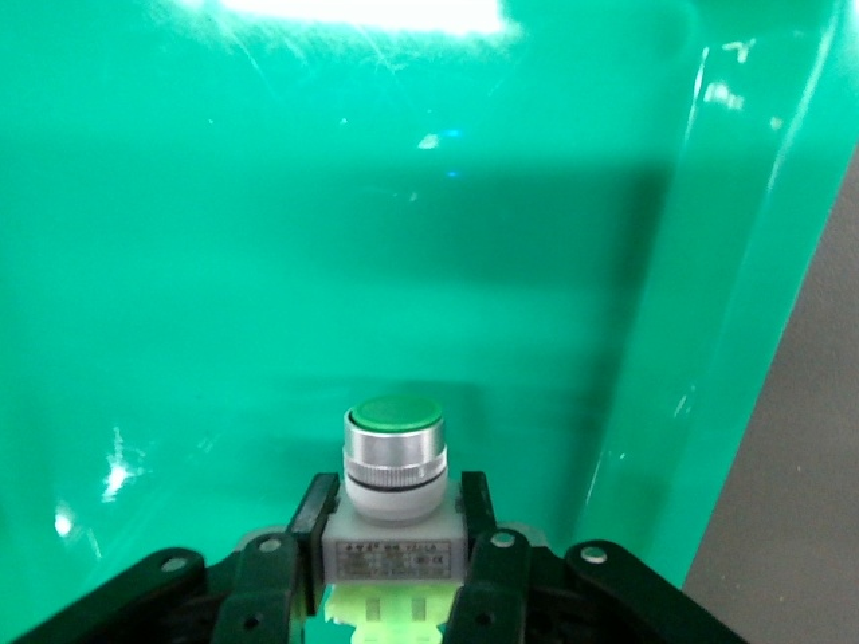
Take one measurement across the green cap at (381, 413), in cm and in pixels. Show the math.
Physical size ≈ 2.5 cm
Edges: (350, 413), (440, 413)
Apparent size = 440 − 350 = 90 px
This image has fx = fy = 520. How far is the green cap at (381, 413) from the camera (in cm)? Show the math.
Distance = focal length × physical size / apparent size = 520 × 2.5 / 90 = 14.4 cm
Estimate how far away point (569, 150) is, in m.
0.134
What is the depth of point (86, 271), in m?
0.156
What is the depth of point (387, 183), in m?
0.140
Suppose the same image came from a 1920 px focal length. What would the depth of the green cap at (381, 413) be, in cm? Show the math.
Distance = focal length × physical size / apparent size = 1920 × 2.5 / 90 = 53.3 cm
